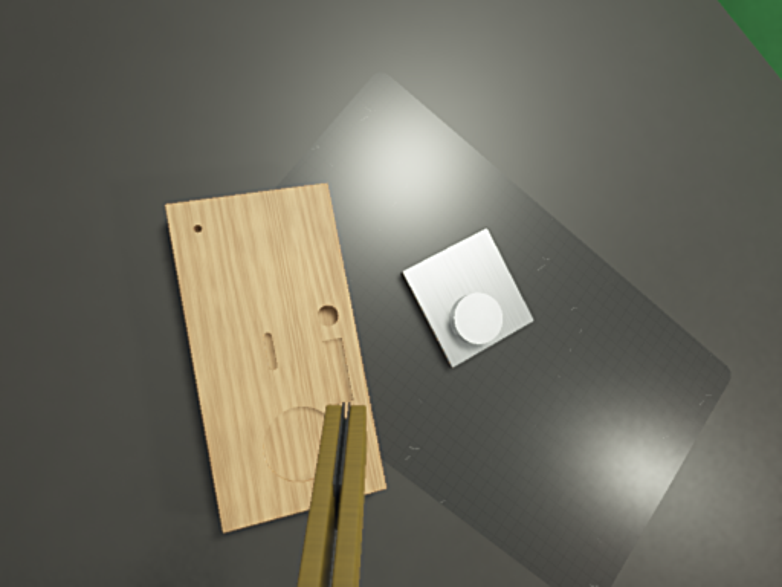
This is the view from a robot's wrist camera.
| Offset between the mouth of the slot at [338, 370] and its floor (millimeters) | 3 |
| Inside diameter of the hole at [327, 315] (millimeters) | 14 |
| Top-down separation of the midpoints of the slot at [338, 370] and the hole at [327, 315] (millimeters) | 36 |
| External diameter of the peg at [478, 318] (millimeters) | 35 |
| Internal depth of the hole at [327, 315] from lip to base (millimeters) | 10 |
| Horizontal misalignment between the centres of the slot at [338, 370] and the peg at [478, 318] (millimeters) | 103 |
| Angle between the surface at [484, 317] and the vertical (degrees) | 90 |
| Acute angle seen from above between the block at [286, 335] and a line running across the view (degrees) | 79 |
